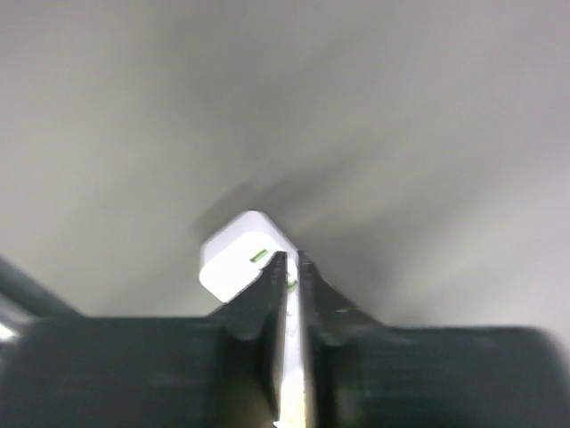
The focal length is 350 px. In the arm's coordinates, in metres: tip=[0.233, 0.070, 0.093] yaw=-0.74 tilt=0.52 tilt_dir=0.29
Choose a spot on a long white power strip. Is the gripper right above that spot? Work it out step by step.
Long white power strip: at (240, 250)
Spot straight below the gripper: (256, 192)
Offset right in the picture ≈ -0.016 m
Offset up in the picture ≈ -0.024 m
Picture right, in the arm's axes = (cos(yaw), sin(yaw)) = (cos(-0.74), sin(-0.74)) = (0.738, -0.674)
Picture up, in the arm's axes = (-sin(yaw), cos(yaw)) = (0.674, 0.738)
Move = offset right · picture right + offset up · picture up = -0.016 · (0.738, -0.674) + (-0.024) · (0.674, 0.738) = (-0.028, -0.007) m
Goal = tip + move = (0.233, 0.070) + (-0.028, -0.007) = (0.205, 0.063) m
Length of the move = √((-0.028)² + (-0.007)²) = 0.029 m
Lined up (within 0.02 m)? 0.029 ≥ 0.02, so no
